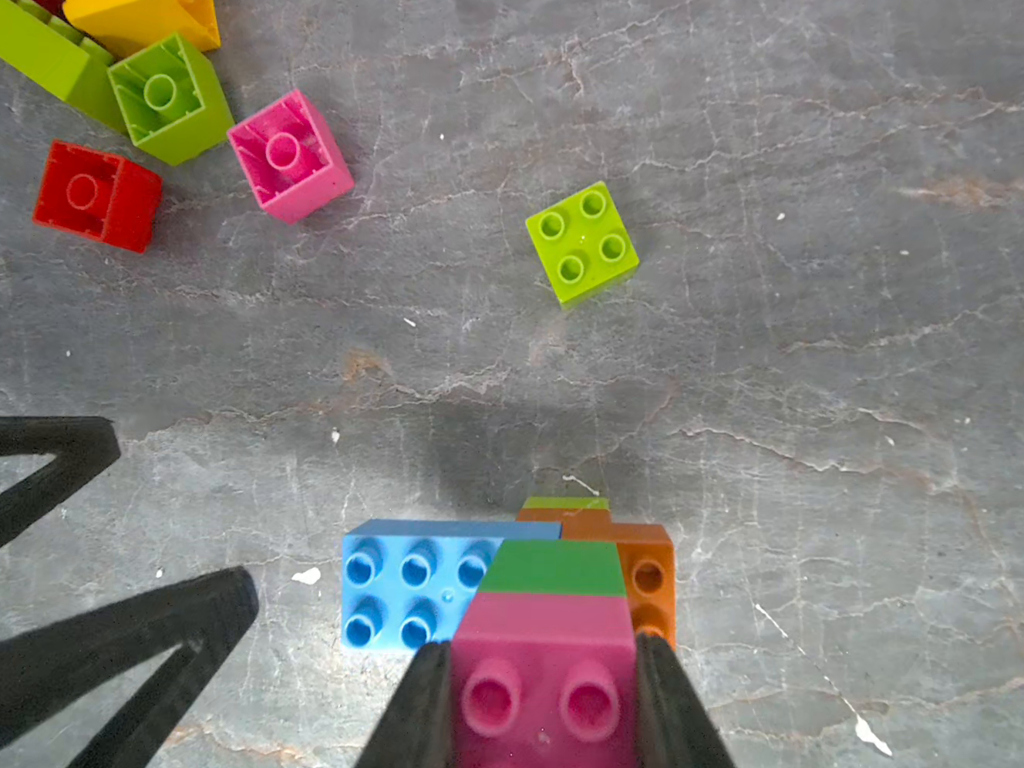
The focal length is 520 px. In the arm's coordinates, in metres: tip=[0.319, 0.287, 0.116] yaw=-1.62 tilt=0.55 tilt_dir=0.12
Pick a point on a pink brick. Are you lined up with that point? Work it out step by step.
Pink brick: at (540, 722)
Spot straight below the gripper: (544, 667)
Gap right in the image ≈ 0.000 m
Gap up in the image ≈ -0.003 m
Image right, in the arm's axes = (cos(yaw), sin(yaw)) = (cos(-1.62), sin(-1.62)) = (-0.049, -0.999)
Image up, in the arm's axes = (-sin(yaw), cos(yaw)) = (0.999, -0.049)
Move = gap right × image right + gap up × image up = 0.000 × (-0.049, -0.999) + (-0.003) × (0.999, -0.049) = (-0.003, 0.000) m
Goal = tip + move = (0.319, 0.287) + (-0.003, 0.000) = (0.316, 0.287) m
Length of the move = √((-0.003)² + 0.000²) = 0.003 m
Lined up (within 0.02 m)? 0.003 < 0.02, so yes
